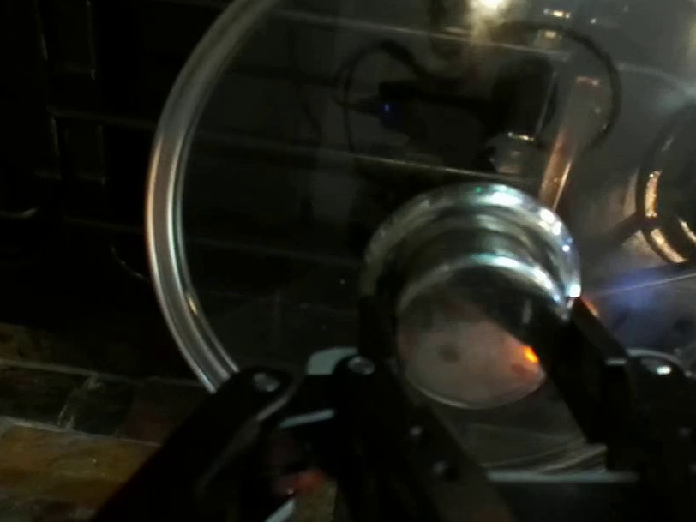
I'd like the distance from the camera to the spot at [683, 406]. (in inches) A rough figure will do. It's 4 in away.
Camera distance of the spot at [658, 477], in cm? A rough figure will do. It's about 9 cm away.
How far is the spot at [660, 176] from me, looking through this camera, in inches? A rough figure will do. 7 in.
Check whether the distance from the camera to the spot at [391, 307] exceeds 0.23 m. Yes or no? No.
